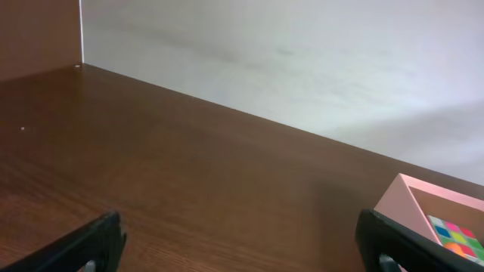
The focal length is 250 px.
Input: The cube located at (455, 236), left or right of the fingertips, and how much, in centimetres? Tell me briefly.
Output: From here, 26.9 centimeters to the right.
Input: Advance the TCP 10 centimeters along its approach direction: would it remain short of the cube located at (455, 236)? Answer yes or no.
Output: Yes
Input: Is it an upward or downward move in the gripper's image to point at the cube located at (455, 236)? Tell me briefly.
Output: That's a move down.
